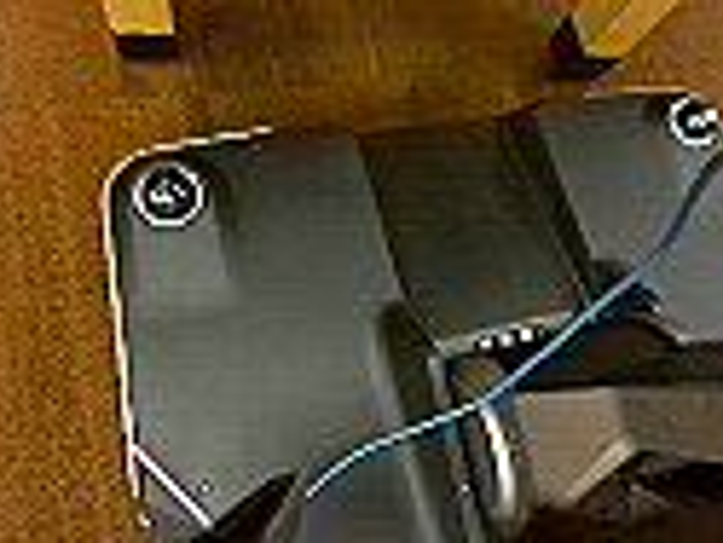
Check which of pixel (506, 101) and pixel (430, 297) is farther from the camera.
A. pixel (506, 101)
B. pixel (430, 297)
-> A
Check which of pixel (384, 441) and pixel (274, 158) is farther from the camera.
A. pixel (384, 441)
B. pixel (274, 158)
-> B
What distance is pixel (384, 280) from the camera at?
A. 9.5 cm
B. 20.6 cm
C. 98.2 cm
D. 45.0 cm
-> D
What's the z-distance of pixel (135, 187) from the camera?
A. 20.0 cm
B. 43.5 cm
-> B
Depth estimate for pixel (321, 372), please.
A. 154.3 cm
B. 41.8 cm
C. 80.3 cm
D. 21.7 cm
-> B
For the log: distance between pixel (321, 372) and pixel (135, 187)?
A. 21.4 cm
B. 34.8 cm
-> A
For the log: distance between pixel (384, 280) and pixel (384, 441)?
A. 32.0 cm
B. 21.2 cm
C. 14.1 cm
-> C
